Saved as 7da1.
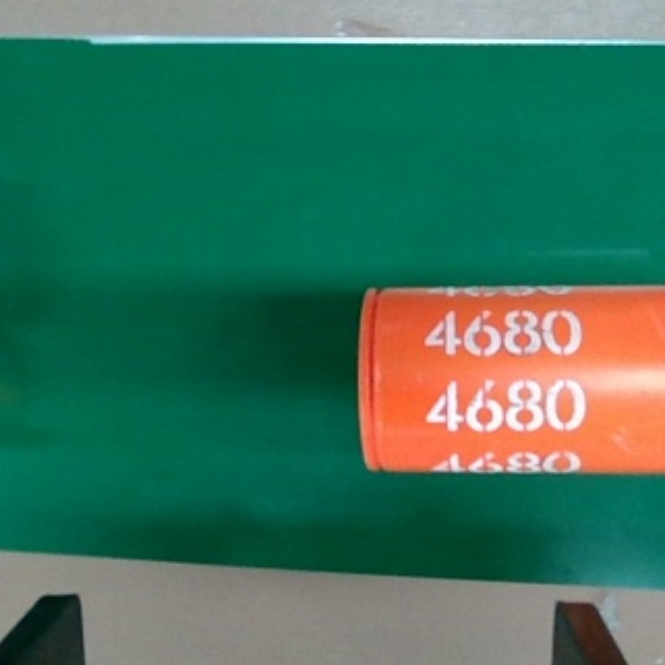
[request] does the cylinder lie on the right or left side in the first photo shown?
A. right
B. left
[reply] A.
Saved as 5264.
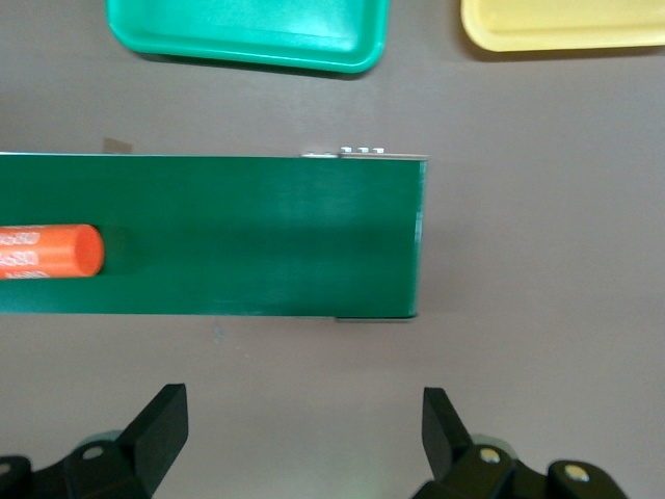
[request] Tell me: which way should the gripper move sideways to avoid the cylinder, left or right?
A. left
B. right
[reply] B.
